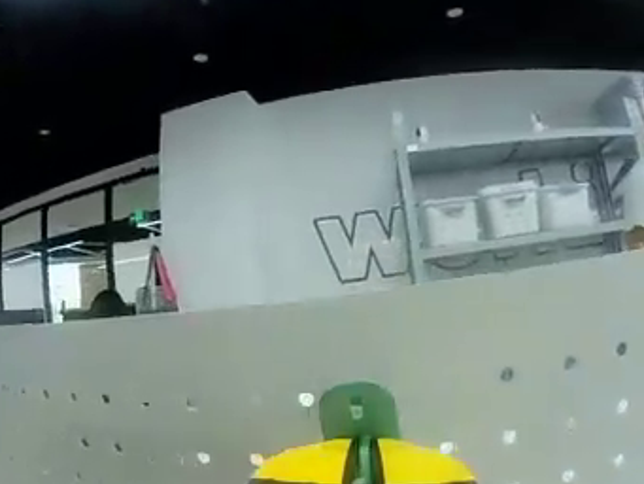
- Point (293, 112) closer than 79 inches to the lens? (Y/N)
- N.
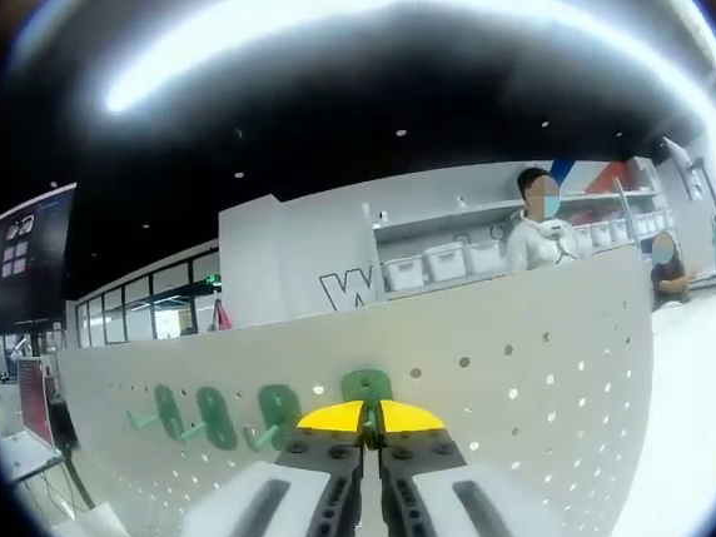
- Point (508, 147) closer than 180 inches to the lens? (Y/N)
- Y.
